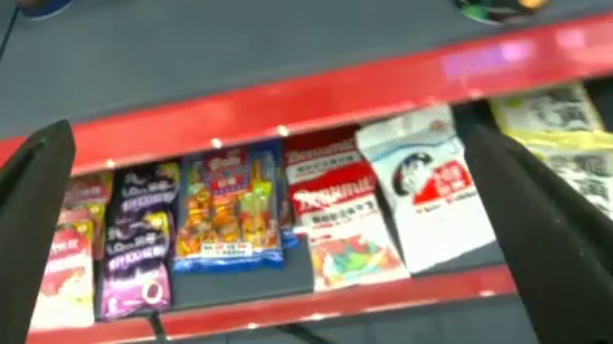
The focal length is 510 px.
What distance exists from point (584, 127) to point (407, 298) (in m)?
0.351

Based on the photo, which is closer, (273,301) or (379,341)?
(273,301)

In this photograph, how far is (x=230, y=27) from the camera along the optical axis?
0.412 meters

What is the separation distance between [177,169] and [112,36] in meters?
0.421

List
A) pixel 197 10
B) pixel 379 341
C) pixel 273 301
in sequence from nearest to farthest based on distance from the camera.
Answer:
1. pixel 197 10
2. pixel 273 301
3. pixel 379 341

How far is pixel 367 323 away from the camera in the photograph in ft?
3.530

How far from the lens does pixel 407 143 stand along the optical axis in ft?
2.509

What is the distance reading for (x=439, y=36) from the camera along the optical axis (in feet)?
1.194

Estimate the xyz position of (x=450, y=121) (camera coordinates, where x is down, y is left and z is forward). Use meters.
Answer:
(-0.074, -0.206, 0.778)

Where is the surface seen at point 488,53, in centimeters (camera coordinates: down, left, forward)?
(-8.0, -12.1, 36.3)

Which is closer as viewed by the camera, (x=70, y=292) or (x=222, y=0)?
(x=222, y=0)

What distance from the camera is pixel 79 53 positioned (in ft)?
1.411

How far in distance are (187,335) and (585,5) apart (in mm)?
632

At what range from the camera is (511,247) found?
0.369 ft

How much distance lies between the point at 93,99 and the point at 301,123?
167 mm

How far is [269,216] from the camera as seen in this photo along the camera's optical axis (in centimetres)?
75.6

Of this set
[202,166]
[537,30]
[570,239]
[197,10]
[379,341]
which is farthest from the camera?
[379,341]

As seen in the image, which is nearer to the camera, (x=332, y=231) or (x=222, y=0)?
(x=222, y=0)

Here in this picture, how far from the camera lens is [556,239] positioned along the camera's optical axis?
9.7 centimetres

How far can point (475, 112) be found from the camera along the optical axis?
83.6 cm

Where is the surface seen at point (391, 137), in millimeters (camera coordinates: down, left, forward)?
(-51, -121, 769)

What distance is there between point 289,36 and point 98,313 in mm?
566

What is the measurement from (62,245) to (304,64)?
59.1 centimetres
